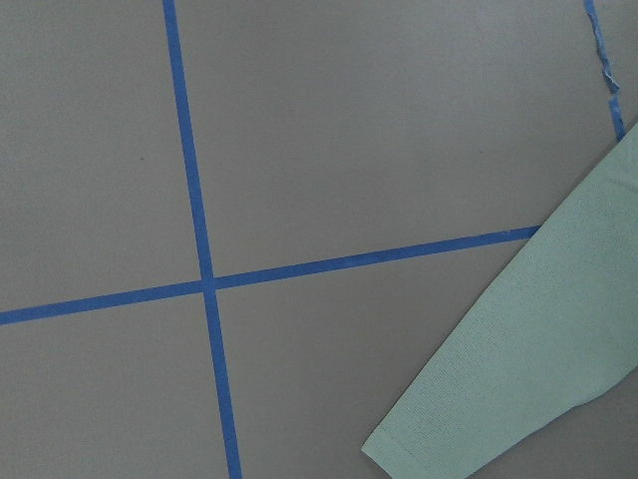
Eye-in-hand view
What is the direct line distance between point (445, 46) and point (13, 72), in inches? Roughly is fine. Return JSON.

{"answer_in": 15}

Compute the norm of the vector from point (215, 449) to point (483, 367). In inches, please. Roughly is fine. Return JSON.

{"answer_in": 9}

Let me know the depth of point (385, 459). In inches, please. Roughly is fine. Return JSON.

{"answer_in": 15}

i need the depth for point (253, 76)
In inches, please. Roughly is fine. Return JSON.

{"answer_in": 16}

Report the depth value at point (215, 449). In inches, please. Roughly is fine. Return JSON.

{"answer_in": 14}

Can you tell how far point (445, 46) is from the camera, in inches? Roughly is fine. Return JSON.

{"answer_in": 17}

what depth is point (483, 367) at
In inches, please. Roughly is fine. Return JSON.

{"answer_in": 16}

